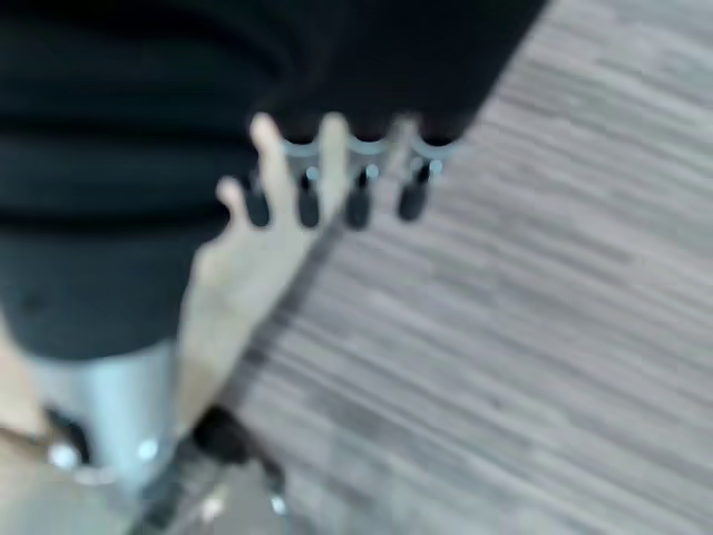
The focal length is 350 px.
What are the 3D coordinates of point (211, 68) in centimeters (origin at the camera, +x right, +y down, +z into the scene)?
(-3.2, -5.5, 8.9)

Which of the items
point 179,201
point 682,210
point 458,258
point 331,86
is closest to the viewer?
point 331,86

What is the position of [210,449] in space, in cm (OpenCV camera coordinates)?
(-22.5, 28.7, 61.4)

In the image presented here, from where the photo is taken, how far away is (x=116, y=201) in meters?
0.126

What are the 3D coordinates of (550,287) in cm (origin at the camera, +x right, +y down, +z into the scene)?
(44.7, 0.5, 74.7)

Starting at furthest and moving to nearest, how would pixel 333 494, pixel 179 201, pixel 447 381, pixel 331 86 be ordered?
pixel 447 381 → pixel 333 494 → pixel 179 201 → pixel 331 86

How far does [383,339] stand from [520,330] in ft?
0.916

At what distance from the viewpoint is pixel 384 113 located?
3.92 inches

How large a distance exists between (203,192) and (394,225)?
0.671 meters

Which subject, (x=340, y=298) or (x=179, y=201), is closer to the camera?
(x=179, y=201)

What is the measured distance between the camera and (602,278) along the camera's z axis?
0.758 metres

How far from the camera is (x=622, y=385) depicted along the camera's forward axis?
0.685 meters

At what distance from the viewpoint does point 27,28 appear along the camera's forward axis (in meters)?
0.087

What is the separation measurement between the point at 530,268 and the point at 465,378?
0.287 meters

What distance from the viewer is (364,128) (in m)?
0.118

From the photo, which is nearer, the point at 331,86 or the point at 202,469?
the point at 331,86

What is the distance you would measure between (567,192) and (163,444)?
36.67 inches

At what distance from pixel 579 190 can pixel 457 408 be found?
1.949ft

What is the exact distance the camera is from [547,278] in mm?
752

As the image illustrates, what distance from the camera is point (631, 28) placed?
40.20 inches

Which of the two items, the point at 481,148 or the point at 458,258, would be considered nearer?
the point at 458,258

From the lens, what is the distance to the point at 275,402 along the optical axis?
646mm

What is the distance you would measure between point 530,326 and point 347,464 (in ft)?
1.480
